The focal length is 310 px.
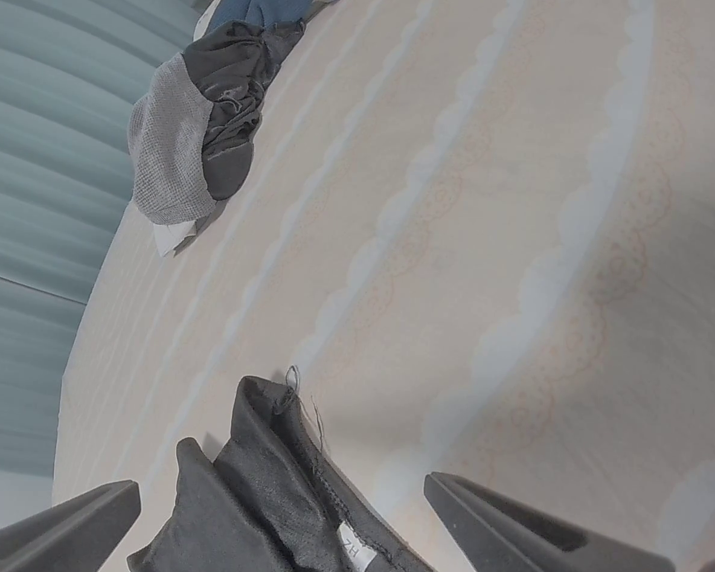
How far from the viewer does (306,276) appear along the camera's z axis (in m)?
0.18

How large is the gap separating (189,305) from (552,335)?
0.911 feet

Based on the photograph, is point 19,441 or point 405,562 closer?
point 405,562

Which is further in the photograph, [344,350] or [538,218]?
[344,350]

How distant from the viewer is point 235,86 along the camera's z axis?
31.5cm

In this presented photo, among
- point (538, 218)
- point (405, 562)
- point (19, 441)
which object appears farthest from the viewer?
point (19, 441)

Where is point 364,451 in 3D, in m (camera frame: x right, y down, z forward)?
(0.005, 0.067, 0.119)

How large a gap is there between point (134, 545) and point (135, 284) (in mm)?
403

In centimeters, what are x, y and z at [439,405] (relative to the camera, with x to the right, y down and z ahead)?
(3.1, 4.2, 11.1)

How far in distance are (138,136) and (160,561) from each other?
440mm

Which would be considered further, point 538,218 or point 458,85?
point 458,85

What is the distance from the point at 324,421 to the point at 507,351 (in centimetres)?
8.3

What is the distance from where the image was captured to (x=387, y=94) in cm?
19.6

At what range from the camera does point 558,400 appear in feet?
0.29

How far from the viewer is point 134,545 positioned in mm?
194

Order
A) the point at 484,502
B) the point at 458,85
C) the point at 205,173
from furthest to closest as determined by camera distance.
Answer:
the point at 205,173 → the point at 458,85 → the point at 484,502

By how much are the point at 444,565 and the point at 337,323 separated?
111mm

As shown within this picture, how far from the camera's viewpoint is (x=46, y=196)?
94.7 centimetres

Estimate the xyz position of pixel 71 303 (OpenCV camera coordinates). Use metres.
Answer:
(-1.462, 0.049, 1.184)

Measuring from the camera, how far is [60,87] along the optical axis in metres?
0.83

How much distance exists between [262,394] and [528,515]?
0.13 m

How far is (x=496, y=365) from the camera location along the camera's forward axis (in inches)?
4.13

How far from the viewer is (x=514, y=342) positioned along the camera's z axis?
0.342 ft
